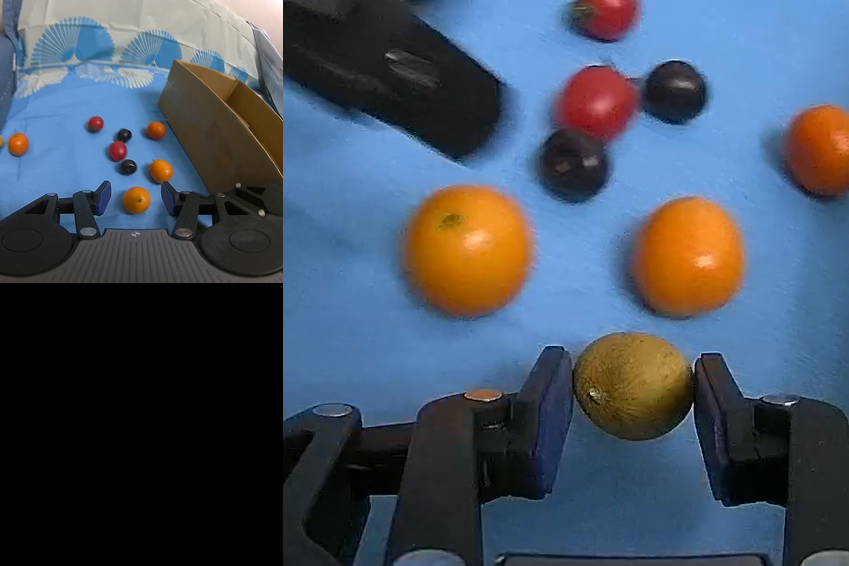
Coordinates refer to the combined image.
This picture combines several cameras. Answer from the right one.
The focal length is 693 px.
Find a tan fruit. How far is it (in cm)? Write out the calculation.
Location: (634, 388)
Edge pixels: (634, 333), (634, 441)
Apparent size = 441 - 333 = 108 px
Physical size ~ 2.3 cm
Distance = focal length * physical size / apparent size = 693 * 2.3 / 108 = 14.8 cm
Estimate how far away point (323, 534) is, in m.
0.066
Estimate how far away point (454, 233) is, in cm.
18.5
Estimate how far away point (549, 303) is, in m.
0.219
